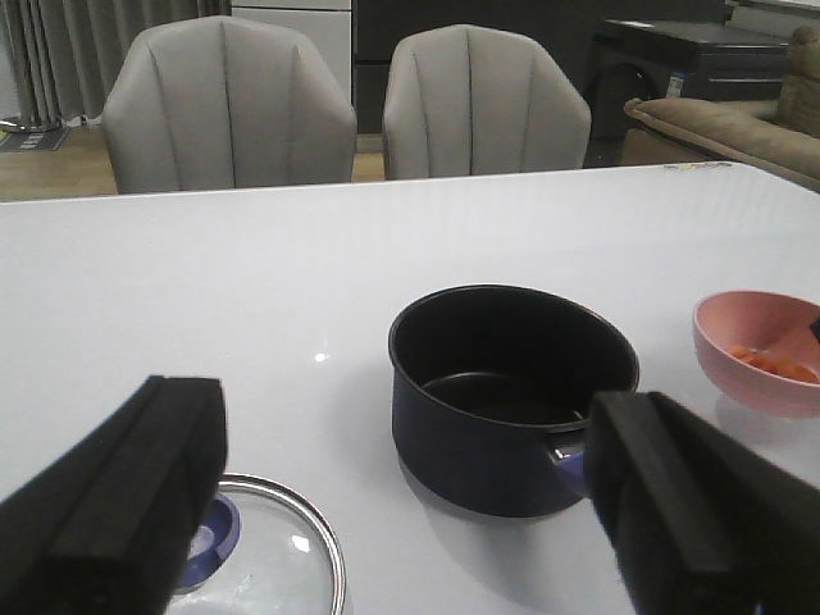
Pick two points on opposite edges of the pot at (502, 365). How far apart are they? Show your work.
True span ~ 17.4 cm
Opposite edges: (443, 498), (545, 292)
Span in pixels = sqrt((545 - 443)**2 + (498 - 292)**2) = 230 px
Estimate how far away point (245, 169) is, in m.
1.184
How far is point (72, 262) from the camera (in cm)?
69.2
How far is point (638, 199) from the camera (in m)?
0.964
